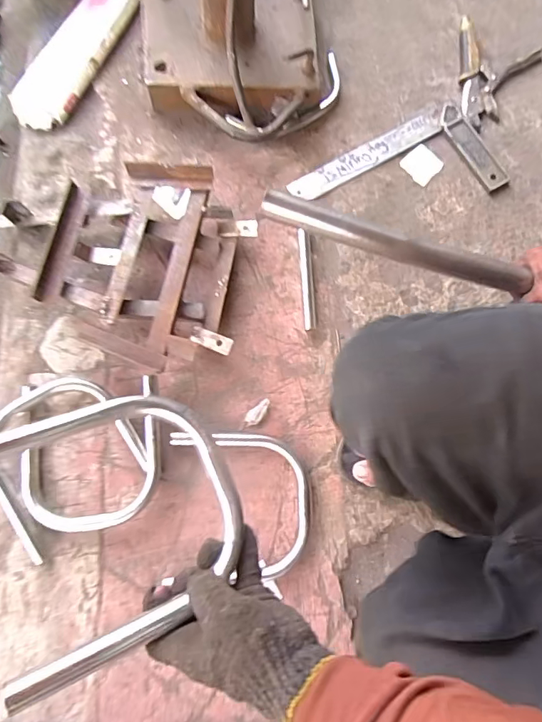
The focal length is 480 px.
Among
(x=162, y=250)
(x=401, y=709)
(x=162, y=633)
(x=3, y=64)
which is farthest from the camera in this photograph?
(x=3, y=64)

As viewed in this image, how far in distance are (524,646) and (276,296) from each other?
55.0 centimetres

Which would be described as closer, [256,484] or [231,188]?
[256,484]

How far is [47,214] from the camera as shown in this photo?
30.05 inches

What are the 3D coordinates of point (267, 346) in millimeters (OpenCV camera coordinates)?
(-7, -24, 767)

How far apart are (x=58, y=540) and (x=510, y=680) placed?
560 millimetres

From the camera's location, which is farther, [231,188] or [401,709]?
[231,188]

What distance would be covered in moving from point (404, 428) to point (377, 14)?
0.929 meters

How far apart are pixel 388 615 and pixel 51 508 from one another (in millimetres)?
475

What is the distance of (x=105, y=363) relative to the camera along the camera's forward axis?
73.9 centimetres

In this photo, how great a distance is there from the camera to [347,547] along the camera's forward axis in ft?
2.321

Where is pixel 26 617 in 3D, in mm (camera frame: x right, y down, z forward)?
(-327, 341, 653)

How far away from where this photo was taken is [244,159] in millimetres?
825

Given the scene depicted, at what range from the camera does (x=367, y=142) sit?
33.35 inches

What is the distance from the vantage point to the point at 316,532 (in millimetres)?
705

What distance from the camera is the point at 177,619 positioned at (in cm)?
39.0

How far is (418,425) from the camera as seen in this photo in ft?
1.099

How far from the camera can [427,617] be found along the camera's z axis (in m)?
0.432

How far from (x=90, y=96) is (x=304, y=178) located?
415 millimetres

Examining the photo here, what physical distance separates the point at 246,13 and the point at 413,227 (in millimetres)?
458

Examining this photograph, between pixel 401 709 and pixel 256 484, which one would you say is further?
pixel 256 484

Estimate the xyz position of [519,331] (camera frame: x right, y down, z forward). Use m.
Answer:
(0.171, -0.021, 0.331)

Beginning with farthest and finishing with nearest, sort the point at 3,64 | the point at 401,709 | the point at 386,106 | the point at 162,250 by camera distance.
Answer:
the point at 3,64
the point at 386,106
the point at 162,250
the point at 401,709
